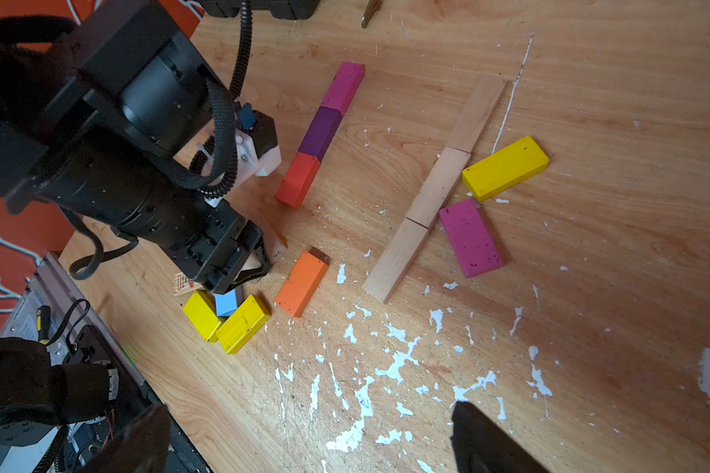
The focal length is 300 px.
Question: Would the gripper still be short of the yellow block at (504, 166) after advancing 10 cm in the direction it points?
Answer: Yes

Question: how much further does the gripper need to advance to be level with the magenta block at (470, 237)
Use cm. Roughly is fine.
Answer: Approximately 17 cm

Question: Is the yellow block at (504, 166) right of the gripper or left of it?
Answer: Right

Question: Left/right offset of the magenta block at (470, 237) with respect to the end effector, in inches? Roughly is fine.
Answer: Right by 5 in

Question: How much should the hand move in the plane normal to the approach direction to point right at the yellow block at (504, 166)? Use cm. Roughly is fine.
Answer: Right by 17 cm; up by 3 cm

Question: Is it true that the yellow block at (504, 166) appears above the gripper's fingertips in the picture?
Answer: Yes

